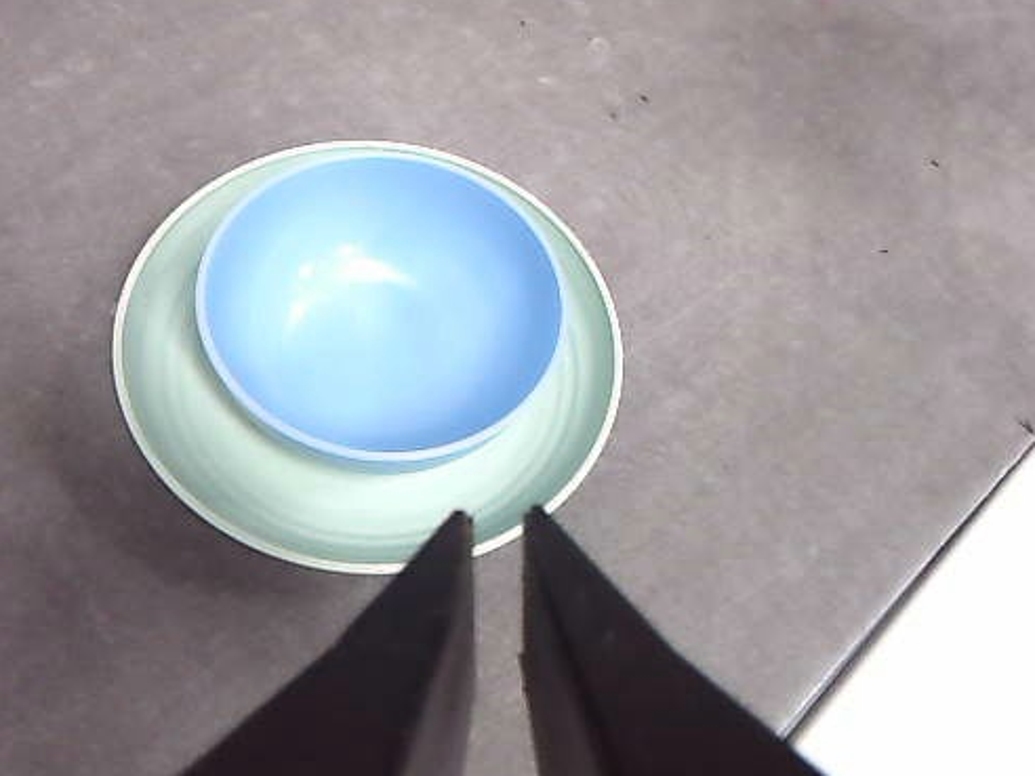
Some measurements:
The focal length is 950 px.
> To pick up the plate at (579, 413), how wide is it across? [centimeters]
19.8 cm.
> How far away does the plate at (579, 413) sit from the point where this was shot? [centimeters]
38.3 cm.
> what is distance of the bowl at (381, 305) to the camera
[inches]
16.0 in.
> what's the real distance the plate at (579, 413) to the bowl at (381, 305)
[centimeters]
9.6 cm.
